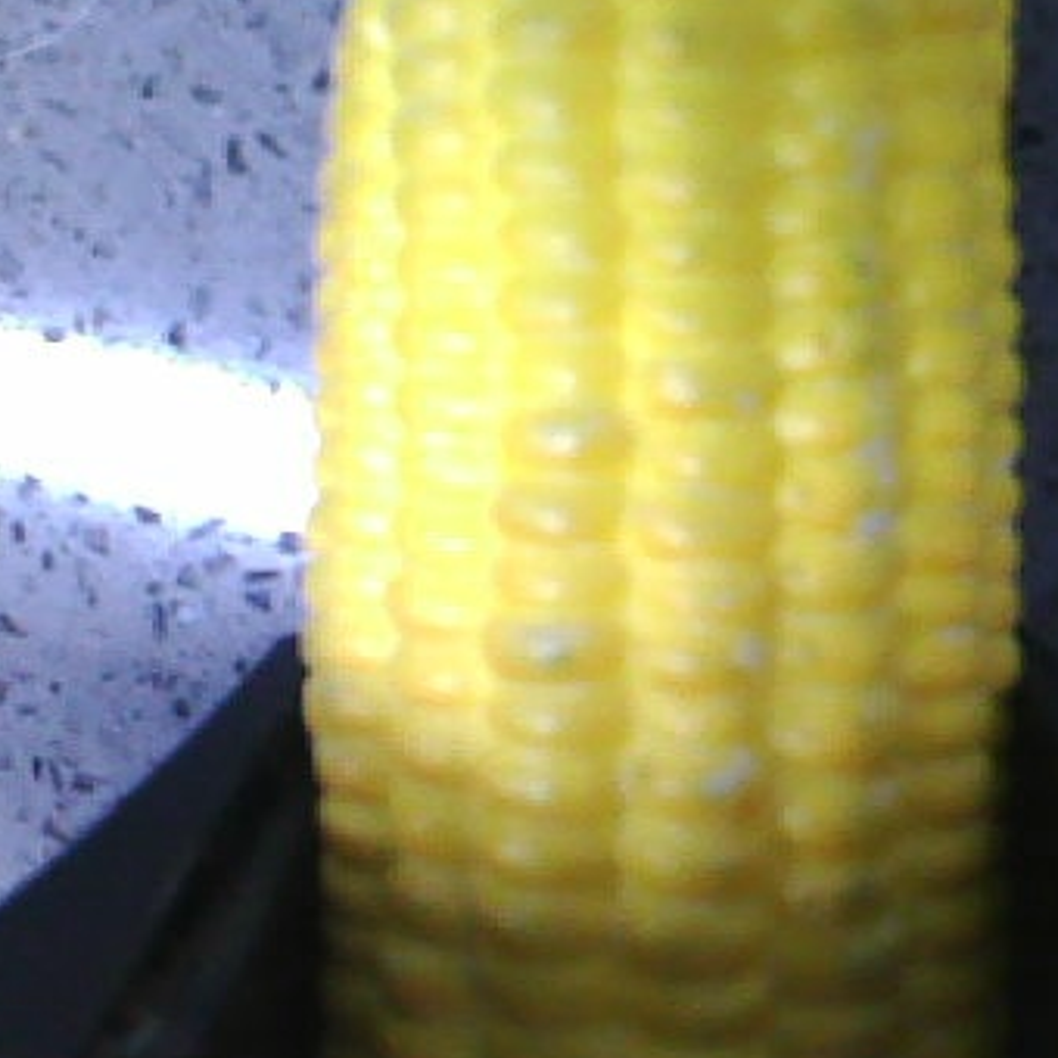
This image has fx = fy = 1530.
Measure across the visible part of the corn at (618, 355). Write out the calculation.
Real size ≈ 4.2 cm
Edge pixels: (322, 352), (1016, 360)
Size in pixels = √((1016 − 322)² + (360 − 352)²) = 694 px
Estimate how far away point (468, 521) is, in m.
0.084
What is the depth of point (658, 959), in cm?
8.2
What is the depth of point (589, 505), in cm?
8.2
